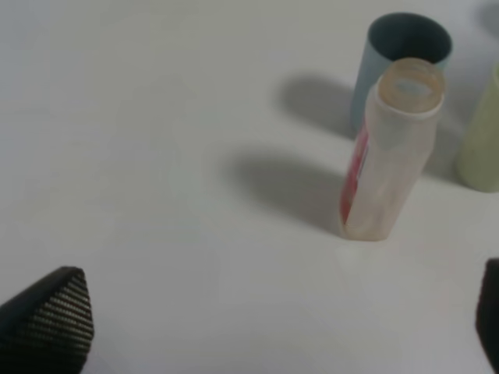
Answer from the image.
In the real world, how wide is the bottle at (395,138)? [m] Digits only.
0.049

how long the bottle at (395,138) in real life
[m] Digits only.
0.146

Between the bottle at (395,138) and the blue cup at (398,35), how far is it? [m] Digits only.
0.144

